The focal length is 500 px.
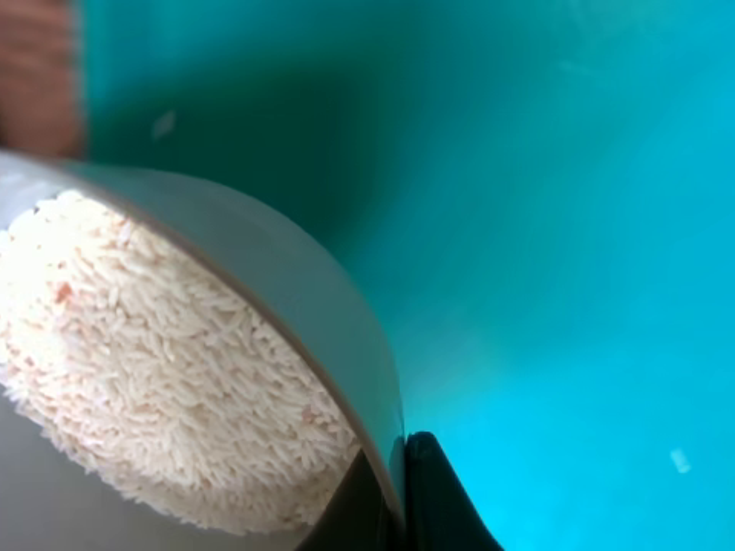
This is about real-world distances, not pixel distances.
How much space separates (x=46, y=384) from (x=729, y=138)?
0.627 ft

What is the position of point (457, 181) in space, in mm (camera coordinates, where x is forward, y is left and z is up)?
(151, -28, 29)

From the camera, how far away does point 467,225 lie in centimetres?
15.6

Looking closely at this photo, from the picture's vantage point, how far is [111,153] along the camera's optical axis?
168 millimetres

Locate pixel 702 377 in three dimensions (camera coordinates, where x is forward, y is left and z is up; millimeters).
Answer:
(164, -116, -35)

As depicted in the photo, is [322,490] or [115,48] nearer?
[322,490]

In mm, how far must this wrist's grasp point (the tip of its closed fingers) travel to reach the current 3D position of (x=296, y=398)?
26

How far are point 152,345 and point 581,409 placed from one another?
0.145 meters

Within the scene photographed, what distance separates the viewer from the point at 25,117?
0.168 metres

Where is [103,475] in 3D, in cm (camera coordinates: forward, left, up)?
(13.2, 6.8, -5.2)

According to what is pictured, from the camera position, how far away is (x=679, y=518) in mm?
191

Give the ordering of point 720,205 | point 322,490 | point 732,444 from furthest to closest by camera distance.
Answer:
point 732,444
point 720,205
point 322,490

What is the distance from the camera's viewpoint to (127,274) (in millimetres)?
108

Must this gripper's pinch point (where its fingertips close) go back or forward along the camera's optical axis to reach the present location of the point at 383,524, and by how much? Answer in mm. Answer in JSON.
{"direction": "back", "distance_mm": 33}

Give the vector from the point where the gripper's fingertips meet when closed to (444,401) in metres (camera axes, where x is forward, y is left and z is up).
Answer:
(0.091, -0.024, -0.014)

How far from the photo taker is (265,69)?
14.8cm

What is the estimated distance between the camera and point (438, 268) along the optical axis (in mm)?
164

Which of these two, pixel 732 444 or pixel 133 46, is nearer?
pixel 133 46

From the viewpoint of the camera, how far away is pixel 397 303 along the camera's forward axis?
0.172 metres

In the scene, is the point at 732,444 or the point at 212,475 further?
the point at 732,444

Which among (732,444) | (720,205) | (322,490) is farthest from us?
(732,444)

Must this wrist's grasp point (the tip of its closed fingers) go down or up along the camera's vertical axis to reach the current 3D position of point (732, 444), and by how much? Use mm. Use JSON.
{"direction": "down", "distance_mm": 29}

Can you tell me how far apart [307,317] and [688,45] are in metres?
0.123

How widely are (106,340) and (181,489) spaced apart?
42 millimetres

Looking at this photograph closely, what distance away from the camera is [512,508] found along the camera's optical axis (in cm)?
20.3

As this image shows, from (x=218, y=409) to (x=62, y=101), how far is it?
116 millimetres

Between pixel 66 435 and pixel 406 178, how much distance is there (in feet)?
0.377
